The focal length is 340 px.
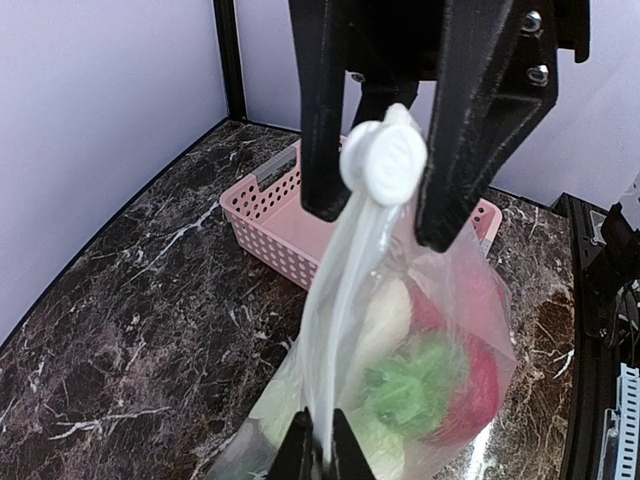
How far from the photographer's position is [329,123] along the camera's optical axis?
92mm

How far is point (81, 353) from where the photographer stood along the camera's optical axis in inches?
13.73

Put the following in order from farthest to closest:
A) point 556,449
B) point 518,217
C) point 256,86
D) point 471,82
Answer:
1. point 256,86
2. point 518,217
3. point 556,449
4. point 471,82

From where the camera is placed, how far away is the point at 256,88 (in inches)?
27.38

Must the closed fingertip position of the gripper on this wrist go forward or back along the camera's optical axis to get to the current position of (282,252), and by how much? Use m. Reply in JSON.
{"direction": "forward", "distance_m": 0.286}

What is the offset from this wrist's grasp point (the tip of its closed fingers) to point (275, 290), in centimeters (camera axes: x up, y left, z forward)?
(-0.5, 4.6, 32.2)

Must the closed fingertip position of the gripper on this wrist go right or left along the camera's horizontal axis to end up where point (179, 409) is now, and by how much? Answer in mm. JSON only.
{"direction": "left", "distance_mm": 141}

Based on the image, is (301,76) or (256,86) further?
(256,86)

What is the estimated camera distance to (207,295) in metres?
0.409

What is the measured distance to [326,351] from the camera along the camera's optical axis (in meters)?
0.079

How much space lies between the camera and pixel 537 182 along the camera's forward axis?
55.1cm

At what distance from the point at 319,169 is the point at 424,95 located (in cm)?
55.9

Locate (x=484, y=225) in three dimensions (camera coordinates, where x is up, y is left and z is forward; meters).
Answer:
(0.020, -0.218, 0.395)

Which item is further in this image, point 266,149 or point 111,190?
point 266,149

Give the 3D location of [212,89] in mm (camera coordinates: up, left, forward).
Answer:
(322, 209, 659)

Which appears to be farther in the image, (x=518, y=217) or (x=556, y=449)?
(x=518, y=217)

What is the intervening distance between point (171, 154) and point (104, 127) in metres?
0.171

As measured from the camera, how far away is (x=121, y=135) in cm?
49.3

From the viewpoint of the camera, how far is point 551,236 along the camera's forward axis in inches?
18.30

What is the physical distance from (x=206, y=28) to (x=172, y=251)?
1.482 ft

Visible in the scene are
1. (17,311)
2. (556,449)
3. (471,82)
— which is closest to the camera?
(471,82)

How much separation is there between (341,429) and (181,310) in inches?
14.17

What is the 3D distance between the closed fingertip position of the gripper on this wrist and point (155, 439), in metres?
0.298

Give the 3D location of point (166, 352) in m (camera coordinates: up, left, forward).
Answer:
(-0.128, 0.167, 0.358)

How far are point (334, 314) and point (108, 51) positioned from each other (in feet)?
1.808

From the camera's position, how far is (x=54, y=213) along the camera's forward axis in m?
0.417

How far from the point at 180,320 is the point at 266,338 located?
10.9 cm
